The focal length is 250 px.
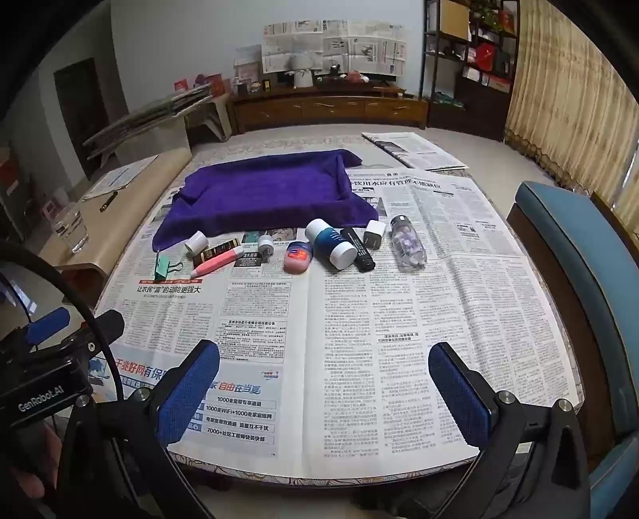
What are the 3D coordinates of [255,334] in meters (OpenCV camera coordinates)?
(-0.080, 0.072, 0.273)

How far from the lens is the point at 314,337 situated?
269 millimetres

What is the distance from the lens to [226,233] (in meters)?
0.389

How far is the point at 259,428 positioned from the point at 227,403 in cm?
4.5

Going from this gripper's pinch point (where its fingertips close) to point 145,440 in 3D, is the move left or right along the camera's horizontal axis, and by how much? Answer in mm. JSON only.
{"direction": "left", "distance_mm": 50}

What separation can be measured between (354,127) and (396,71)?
75.2cm

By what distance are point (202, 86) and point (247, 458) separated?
2088mm

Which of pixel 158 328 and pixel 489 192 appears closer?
pixel 158 328

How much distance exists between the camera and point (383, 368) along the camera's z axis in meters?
0.242

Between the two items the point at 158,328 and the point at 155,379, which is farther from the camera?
the point at 158,328

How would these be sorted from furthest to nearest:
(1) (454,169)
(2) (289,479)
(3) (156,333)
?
(1) (454,169)
(3) (156,333)
(2) (289,479)

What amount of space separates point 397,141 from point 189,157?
2.118 feet

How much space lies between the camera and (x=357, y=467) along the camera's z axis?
6.94 inches

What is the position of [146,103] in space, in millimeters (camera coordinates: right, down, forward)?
(-2030, -1927, 1736)

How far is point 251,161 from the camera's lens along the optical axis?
50.1 centimetres

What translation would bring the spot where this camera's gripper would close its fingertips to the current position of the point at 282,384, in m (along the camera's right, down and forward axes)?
(-0.045, 0.080, 0.106)

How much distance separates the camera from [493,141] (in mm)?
1990

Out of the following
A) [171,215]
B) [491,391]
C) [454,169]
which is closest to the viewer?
[491,391]

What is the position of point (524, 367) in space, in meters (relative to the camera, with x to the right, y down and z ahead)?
(0.252, 0.119, 0.216)

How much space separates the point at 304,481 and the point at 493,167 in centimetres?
221.7

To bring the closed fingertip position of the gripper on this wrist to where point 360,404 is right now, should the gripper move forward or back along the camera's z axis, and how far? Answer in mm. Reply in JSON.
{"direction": "forward", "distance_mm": 89}

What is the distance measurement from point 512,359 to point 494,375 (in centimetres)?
3.9

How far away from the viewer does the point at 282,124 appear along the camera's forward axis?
1948 millimetres

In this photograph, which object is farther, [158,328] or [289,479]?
[158,328]

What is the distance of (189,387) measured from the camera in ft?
0.247

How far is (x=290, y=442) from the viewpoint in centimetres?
19.5

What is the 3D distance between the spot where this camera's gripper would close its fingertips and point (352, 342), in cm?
14.4
